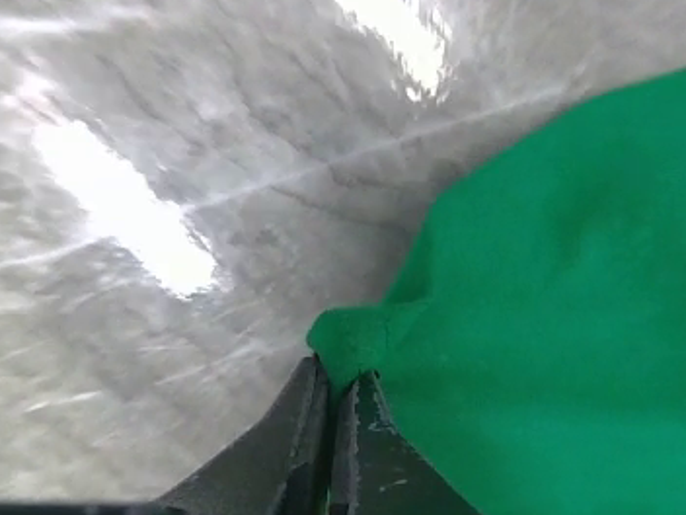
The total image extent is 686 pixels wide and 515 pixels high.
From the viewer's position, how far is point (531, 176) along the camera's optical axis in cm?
17.5

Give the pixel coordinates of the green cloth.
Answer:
(349, 338)

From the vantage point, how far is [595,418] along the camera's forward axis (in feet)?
0.61

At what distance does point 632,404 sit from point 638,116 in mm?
70

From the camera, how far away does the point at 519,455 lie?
188mm

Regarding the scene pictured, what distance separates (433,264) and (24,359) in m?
0.10

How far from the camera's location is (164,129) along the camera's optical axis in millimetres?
173

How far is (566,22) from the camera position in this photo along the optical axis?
170mm

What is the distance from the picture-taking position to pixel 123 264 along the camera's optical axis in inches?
7.09

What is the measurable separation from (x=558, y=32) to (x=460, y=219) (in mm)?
47

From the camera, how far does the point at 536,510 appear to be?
19.2 cm

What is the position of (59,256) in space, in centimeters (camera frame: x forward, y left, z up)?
(17.9, 6.6, 0.0)

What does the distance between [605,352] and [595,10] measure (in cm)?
8.0

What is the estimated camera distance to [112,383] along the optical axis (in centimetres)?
18.6

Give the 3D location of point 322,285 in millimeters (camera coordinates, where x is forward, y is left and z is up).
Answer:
(182, 5, -7)
